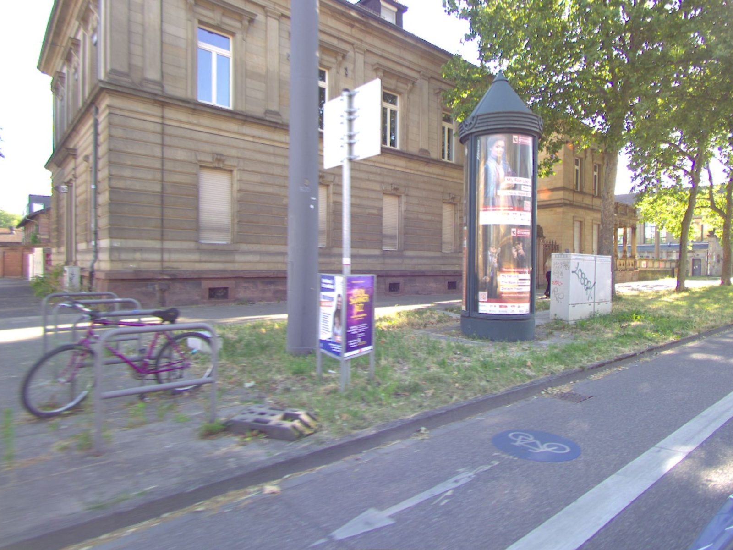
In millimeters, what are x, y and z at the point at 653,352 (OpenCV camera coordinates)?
(5210, 1350, 8132)

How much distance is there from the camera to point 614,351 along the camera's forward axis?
7487 mm

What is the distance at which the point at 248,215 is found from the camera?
13.8 m

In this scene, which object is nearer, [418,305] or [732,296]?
[418,305]

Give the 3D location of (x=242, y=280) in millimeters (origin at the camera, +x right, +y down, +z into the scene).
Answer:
(-3675, 159, 13653)

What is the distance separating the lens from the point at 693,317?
12175 millimetres

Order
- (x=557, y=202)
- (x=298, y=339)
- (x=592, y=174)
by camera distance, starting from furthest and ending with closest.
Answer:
(x=592, y=174)
(x=557, y=202)
(x=298, y=339)

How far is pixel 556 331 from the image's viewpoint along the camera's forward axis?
386 inches

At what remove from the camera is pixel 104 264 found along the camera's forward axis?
11920 millimetres

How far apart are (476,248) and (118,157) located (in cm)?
907

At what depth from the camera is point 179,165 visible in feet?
40.9

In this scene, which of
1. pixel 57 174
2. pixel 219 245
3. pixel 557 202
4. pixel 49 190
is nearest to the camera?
pixel 219 245

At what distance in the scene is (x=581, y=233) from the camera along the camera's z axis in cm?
2795

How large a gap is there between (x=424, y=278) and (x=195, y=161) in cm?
976

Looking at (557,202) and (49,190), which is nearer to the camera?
(49,190)

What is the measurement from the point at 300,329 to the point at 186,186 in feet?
25.9

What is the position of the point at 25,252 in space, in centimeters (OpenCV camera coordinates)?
(-1995, -127, 2717)

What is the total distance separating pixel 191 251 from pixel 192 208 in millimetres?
1152

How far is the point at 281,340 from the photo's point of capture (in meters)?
7.06

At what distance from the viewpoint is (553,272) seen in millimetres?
11184

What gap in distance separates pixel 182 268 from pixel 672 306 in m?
14.9

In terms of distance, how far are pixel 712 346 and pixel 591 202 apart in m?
21.6

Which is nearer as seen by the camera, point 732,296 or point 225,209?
point 225,209
